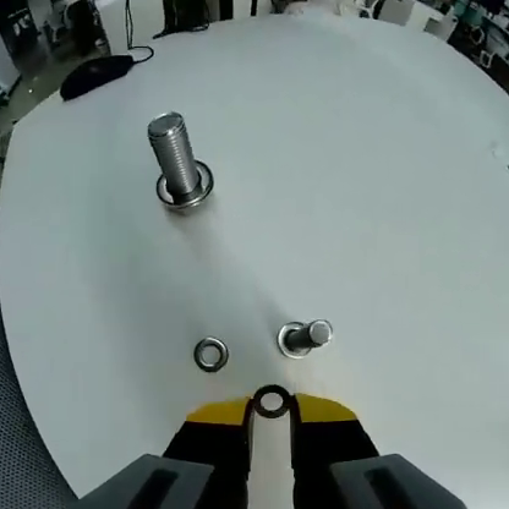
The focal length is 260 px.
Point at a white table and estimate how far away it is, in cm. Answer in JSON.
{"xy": [403, 200], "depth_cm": 17.6}
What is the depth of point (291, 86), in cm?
21.1
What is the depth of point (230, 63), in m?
0.23
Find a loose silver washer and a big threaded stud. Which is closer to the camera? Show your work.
Loose silver washer: pixel (211, 354), depth: about 14.2 cm
Big threaded stud: pixel (174, 152), depth: about 11.5 cm
Comparison: 11.5 < 14.2
Answer: big threaded stud
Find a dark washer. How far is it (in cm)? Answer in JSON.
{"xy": [272, 401], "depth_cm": 13.3}
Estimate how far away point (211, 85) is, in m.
0.21
